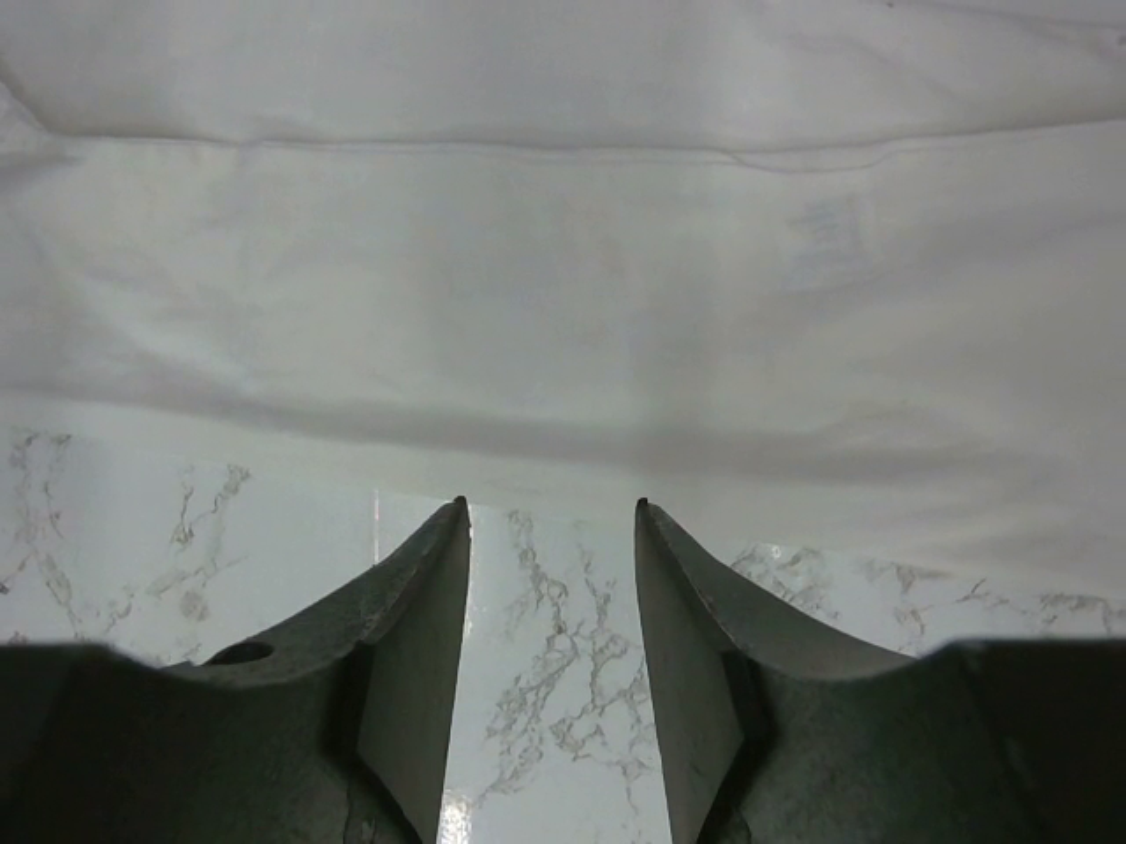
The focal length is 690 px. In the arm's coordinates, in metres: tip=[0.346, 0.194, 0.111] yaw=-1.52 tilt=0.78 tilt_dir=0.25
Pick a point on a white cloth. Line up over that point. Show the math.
White cloth: pixel (783, 329)
Spot straight below the gripper: (604, 455)
Offset right in the picture ~ 0.060 m
Offset up in the picture ~ 0.043 m
Picture right, in the arm's axes = (cos(yaw), sin(yaw)) = (cos(-1.52), sin(-1.52)) = (0.051, -0.999)
Picture up, in the arm's axes = (-sin(yaw), cos(yaw)) = (0.999, 0.051)
Move = offset right * picture right + offset up * picture up = 0.060 * (0.051, -0.999) + 0.043 * (0.999, 0.051) = (0.046, -0.058) m
New position = tip + move = (0.346, 0.194) + (0.046, -0.058) = (0.392, 0.136) m
Length of the move = sqrt(0.046**2 + (-0.058)**2) = 0.074 m
Lined up already (within 0.02 m)? 0.074 >= 0.02, so no
